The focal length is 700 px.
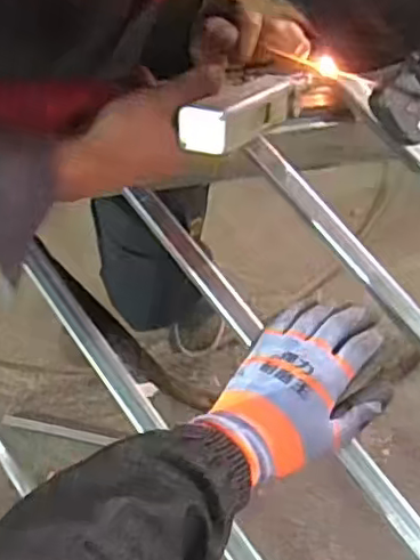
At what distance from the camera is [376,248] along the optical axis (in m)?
1.514

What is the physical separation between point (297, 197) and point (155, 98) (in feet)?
0.610

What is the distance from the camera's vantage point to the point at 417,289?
1.453 m

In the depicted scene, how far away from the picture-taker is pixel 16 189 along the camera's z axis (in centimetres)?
50.3

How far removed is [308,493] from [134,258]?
2.029ft

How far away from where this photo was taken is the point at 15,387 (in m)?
1.408

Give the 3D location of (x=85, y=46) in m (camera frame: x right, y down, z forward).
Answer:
(-0.104, -0.193, 0.607)

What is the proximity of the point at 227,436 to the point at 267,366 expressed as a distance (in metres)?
0.066

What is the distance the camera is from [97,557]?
358 mm

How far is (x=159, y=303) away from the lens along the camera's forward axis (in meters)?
1.032

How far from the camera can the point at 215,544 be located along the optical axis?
427 millimetres

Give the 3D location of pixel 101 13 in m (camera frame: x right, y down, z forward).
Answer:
(-0.086, -0.209, 0.575)

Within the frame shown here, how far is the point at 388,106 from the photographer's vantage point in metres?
0.488

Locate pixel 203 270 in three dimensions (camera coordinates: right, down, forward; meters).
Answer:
(-0.005, -0.007, 0.627)

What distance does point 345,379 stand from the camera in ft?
1.672
